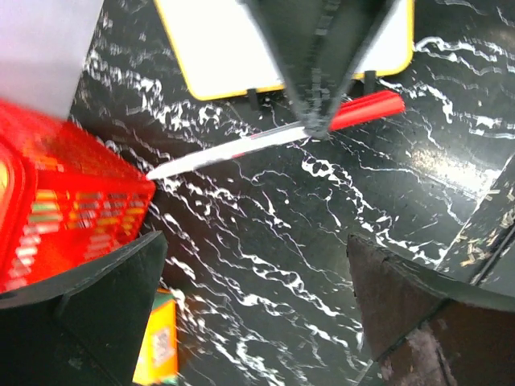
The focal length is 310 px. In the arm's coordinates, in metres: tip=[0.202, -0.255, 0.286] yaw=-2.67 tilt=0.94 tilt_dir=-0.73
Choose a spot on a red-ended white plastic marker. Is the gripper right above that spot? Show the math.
Red-ended white plastic marker: pixel (383, 104)
Going straight down, the gripper lands at: (354, 210)
Offset right in the image ≈ 0.053 m
Offset up in the image ≈ 0.071 m
Image right, in the arm's axes = (cos(yaw), sin(yaw)) = (cos(-2.67), sin(-2.67)) = (-0.891, -0.454)
Image up, in the arm's axes = (-sin(yaw), cos(yaw)) = (0.454, -0.891)
Move = offset right * image right + offset up * image up = 0.053 * (-0.891, -0.454) + 0.071 * (0.454, -0.891) = (-0.015, -0.087) m
Goal = tip + move = (0.202, -0.255) + (-0.015, -0.087) = (0.187, -0.342) m
Length of the move = sqrt((-0.015)^2 + (-0.087)^2) = 0.088 m
Lined up (within 0.02 m)? 0.088 >= 0.02, so no
